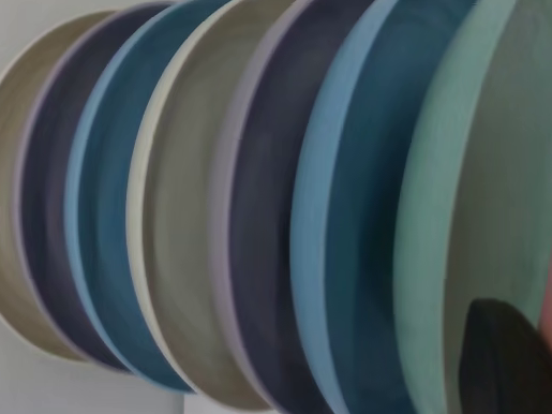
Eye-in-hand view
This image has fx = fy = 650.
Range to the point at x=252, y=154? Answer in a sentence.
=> The camera is 24.2 cm from the point at x=252, y=154.
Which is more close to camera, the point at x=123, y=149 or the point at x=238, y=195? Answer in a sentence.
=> It's the point at x=238, y=195.
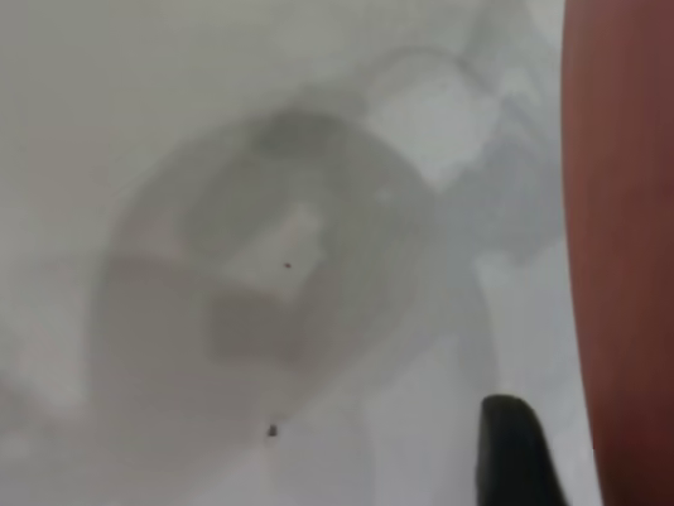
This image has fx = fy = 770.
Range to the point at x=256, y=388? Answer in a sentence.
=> The camera is 29.9 cm from the point at x=256, y=388.
